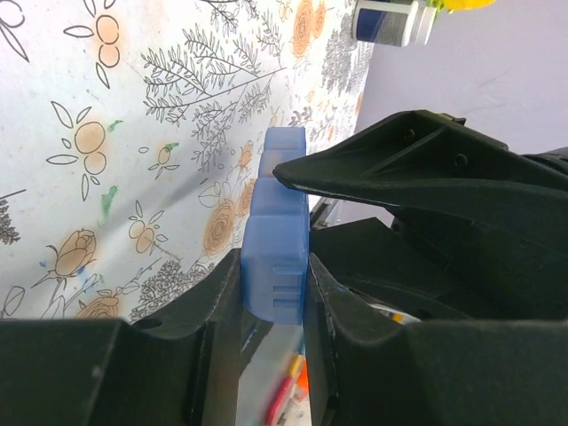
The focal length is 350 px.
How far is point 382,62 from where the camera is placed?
628 millimetres

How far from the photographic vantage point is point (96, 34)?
0.11 meters

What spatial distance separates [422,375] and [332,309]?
2.03 inches

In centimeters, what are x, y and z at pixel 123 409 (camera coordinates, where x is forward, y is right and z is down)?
(3.7, -1.7, 2.1)

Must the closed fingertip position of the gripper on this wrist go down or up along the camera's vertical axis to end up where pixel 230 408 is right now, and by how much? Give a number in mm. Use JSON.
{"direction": "down", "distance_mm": 34}

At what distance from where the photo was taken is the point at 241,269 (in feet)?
0.39

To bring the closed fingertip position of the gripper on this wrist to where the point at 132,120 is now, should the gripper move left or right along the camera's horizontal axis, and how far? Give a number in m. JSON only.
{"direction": "left", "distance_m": 0.056}

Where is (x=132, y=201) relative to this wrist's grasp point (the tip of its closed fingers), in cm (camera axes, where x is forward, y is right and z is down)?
(0.3, -6.2, -2.5)

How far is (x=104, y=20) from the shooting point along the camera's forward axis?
11.3 centimetres

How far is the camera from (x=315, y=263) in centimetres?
12.4

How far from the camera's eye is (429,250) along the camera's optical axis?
0.19 metres

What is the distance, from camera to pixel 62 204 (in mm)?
119

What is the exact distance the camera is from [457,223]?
0.17m

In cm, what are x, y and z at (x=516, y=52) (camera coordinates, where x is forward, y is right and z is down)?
(55.2, 38.4, -26.2)

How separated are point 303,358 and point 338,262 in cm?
77.0

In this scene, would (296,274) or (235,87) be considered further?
(235,87)

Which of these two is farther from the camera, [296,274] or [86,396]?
[296,274]

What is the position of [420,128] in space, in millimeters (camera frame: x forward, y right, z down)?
(169, 70, -43)

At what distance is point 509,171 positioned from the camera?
13.8cm

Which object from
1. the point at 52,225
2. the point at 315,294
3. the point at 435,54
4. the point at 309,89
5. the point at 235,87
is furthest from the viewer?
the point at 435,54

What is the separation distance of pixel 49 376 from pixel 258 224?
3.93 inches

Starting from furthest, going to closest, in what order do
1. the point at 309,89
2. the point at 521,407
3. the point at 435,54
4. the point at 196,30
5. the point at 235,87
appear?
the point at 435,54
the point at 309,89
the point at 235,87
the point at 196,30
the point at 521,407

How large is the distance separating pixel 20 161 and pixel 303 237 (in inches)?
3.59

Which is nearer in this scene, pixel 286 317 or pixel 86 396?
pixel 86 396

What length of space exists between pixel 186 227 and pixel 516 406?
0.19 metres

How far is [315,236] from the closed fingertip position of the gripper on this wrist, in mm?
45

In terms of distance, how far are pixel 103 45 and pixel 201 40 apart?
0.06 metres
